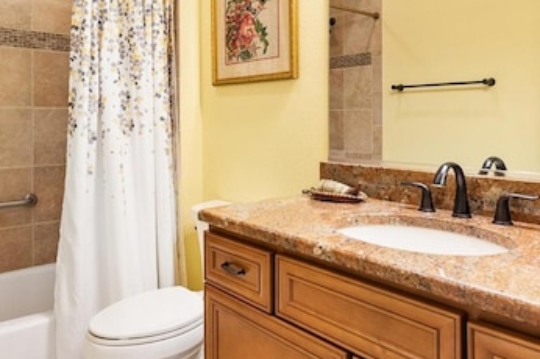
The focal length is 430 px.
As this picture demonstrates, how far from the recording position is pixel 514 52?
1211 millimetres

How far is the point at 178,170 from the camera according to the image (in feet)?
7.00

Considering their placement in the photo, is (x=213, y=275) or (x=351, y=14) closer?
(x=213, y=275)

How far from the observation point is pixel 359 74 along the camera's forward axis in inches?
60.2

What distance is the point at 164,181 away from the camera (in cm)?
203

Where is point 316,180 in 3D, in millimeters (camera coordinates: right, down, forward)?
(167, -6, 1648)

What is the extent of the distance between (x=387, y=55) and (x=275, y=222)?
756 millimetres

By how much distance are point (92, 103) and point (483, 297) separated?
5.25ft

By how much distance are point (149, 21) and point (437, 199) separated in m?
1.43

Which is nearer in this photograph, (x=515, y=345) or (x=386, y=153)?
(x=515, y=345)

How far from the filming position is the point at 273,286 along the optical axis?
1.06m

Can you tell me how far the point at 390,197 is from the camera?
1.42m

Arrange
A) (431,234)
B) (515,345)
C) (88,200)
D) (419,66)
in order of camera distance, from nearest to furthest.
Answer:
(515,345) < (431,234) < (419,66) < (88,200)

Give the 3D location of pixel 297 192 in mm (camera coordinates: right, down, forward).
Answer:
(102, 43, 1742)

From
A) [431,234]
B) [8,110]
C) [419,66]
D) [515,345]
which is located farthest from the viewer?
[8,110]

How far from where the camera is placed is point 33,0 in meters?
2.23

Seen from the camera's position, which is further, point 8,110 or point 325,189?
point 8,110

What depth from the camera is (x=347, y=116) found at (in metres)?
1.57

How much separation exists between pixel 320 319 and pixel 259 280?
0.19 metres

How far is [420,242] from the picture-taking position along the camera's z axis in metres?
1.16

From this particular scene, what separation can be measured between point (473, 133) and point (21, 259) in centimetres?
233

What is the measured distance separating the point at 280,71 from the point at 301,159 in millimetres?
366

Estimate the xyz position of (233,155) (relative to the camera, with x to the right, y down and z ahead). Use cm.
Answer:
(-17, -12, 201)
